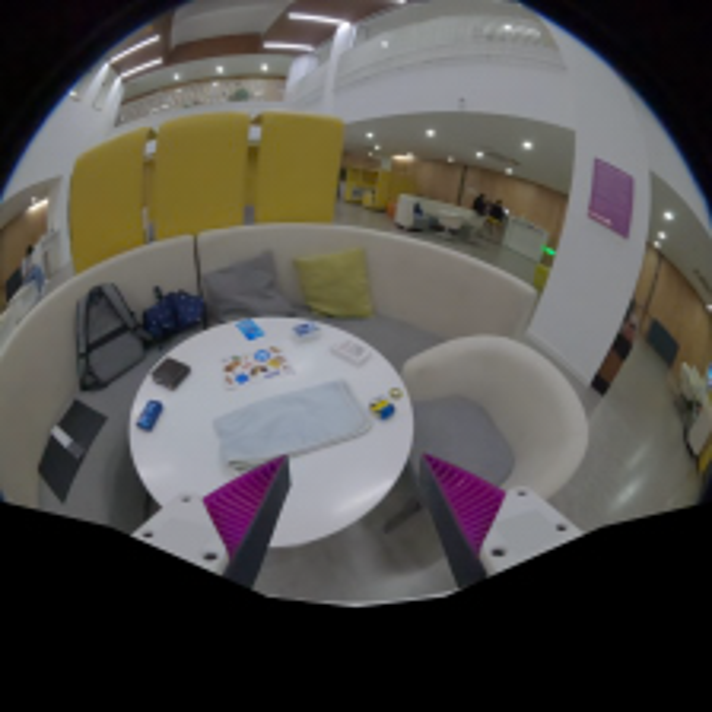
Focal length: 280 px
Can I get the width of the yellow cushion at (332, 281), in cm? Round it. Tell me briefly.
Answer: The width of the yellow cushion at (332, 281) is 36 centimetres.
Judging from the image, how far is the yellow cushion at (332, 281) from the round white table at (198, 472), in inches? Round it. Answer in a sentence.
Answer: Measured in 3D, the distance from the yellow cushion at (332, 281) to the round white table at (198, 472) is 48 inches.
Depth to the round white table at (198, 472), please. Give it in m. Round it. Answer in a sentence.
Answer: The distance from the camera to the round white table at (198, 472) is 0.51 metres.
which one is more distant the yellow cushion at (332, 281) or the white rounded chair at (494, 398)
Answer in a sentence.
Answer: Of the yellow cushion at (332, 281) and the white rounded chair at (494, 398), the camera is farther from the yellow cushion.
